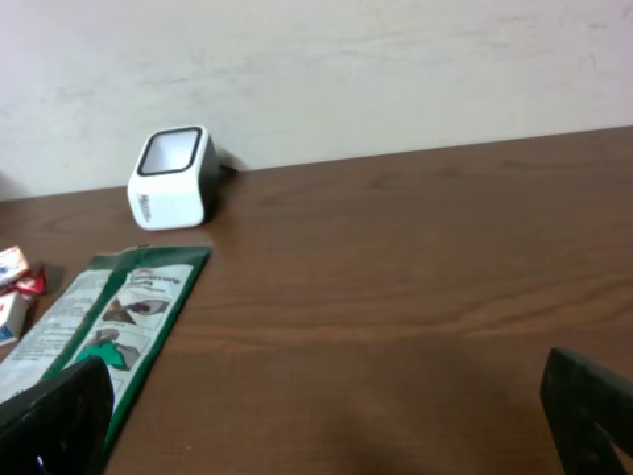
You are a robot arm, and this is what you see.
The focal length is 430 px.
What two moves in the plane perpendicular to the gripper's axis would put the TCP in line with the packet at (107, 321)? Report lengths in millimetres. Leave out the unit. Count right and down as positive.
(-179, 142)
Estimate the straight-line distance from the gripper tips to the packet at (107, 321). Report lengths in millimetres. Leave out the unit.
318
